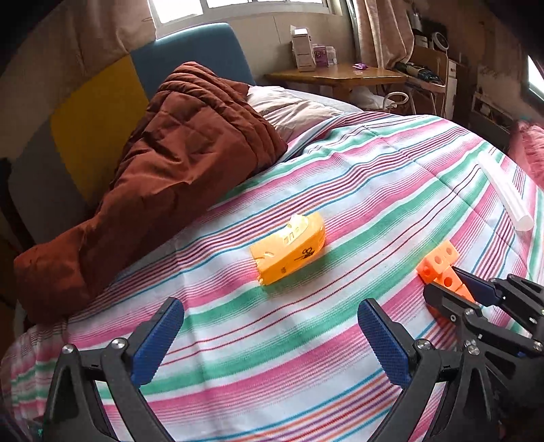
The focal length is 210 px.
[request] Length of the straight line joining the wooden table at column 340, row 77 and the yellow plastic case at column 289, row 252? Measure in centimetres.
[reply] ~74.3 centimetres
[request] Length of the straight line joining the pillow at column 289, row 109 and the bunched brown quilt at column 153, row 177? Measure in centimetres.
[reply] ~28.8 centimetres
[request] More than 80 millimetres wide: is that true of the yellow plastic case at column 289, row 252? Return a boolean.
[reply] False
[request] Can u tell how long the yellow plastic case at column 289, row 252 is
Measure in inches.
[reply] ~2.4 inches
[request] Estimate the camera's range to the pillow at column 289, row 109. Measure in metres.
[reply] ~0.350 metres
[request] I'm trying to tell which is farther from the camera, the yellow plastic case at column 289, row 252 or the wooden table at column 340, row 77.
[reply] The wooden table
